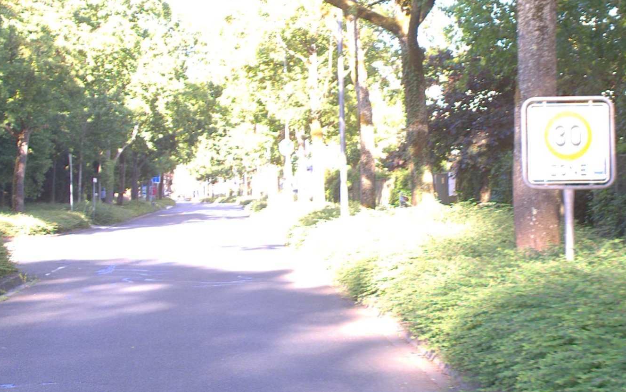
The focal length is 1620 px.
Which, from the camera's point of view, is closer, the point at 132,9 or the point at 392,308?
the point at 392,308

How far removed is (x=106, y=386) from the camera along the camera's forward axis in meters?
12.6

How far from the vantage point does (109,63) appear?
63884mm

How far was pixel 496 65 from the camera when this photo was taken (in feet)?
162

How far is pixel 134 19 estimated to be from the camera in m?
67.5

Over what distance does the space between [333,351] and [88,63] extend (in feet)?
148

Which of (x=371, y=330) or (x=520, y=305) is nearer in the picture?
(x=520, y=305)

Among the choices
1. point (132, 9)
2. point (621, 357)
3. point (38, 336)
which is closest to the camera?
point (621, 357)

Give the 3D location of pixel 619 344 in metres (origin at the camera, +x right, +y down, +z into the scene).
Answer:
(1.62, 0.78, 8.52)

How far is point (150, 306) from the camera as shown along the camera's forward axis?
70.3 ft

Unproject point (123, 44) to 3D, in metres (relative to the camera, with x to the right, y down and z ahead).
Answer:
(-7.32, -5.82, 62.44)

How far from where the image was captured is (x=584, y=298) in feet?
32.7

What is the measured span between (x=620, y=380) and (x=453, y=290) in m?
6.78

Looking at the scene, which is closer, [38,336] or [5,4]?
[38,336]

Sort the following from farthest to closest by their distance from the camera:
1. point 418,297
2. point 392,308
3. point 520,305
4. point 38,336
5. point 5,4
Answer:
point 5,4, point 392,308, point 38,336, point 418,297, point 520,305

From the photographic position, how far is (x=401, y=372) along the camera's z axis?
13.6m

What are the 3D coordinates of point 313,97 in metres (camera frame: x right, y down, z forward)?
(0.01, -3.53, 58.17)

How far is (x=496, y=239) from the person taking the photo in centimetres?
1933

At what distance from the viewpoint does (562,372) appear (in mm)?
8464

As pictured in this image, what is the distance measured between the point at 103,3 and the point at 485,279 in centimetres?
5128

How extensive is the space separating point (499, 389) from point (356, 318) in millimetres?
8862

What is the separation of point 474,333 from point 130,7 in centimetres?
5488

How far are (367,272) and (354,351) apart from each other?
6.41 m
